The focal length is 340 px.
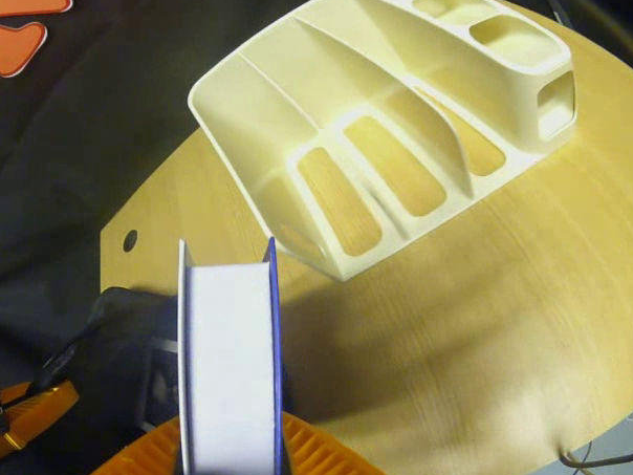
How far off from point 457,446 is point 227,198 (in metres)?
0.48

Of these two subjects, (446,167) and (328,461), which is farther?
(446,167)

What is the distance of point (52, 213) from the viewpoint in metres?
0.61

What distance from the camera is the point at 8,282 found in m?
0.67

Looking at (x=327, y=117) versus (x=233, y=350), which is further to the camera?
(x=327, y=117)

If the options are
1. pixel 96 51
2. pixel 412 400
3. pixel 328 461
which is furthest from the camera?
pixel 96 51

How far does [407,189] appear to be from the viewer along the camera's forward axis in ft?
1.17

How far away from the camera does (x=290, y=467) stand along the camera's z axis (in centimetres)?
8.4

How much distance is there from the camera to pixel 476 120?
32.2cm

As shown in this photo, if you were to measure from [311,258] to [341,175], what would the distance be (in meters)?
0.15

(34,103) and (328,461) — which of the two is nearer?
(328,461)

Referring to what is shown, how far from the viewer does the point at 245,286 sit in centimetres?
11.9

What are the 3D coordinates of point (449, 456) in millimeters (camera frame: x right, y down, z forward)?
(142, 211, 231)

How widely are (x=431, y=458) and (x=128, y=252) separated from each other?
2.263ft

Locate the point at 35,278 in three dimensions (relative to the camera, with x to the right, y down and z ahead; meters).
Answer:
(-0.800, 0.112, 0.718)

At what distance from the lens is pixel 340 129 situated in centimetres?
42.1

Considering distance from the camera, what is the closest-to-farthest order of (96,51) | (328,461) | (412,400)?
(328,461) < (412,400) < (96,51)

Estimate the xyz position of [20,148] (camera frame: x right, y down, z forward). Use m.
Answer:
(-0.524, -0.221, 0.430)

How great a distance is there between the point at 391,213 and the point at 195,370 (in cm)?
29.5

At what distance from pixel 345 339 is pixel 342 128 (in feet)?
0.95

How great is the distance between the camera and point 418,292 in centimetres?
31.2

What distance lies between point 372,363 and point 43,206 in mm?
755

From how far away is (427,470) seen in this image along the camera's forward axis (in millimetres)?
234
